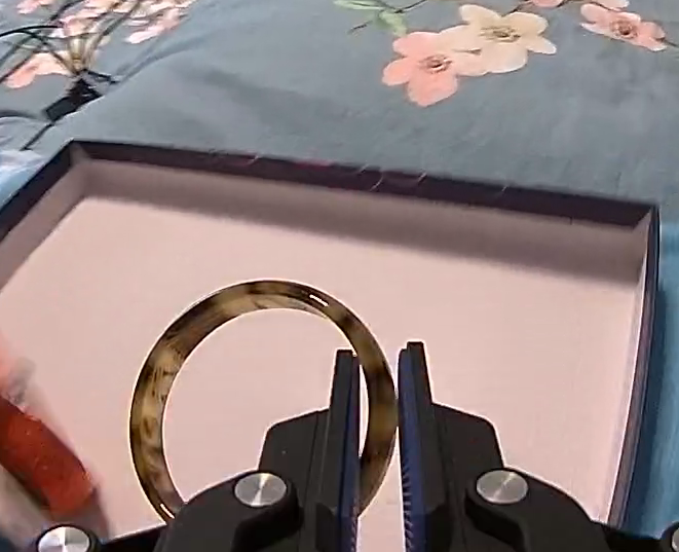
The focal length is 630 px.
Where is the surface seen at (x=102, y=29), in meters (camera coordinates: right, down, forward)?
(-0.356, -0.355, 0.834)

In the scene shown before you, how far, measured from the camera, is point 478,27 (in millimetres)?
487

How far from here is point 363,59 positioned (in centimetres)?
47.9

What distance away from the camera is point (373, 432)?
0.410ft

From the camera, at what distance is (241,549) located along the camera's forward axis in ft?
0.235

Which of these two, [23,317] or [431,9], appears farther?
[431,9]

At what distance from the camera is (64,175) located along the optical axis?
1.074 feet

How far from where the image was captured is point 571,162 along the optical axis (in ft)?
1.264

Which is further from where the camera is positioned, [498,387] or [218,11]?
[218,11]

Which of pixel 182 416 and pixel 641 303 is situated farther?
pixel 182 416

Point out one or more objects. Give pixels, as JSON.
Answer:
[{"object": "mottled bangle", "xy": [206, 325]}]

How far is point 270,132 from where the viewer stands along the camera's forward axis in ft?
1.561

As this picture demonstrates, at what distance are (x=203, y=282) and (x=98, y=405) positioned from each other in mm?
71

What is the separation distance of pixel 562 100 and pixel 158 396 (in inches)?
14.75

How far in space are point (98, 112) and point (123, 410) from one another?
40.4cm

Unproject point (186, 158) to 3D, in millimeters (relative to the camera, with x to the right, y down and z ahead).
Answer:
(-75, -56, 298)

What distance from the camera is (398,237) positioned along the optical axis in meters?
0.262

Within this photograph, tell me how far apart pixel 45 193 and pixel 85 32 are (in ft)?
2.098
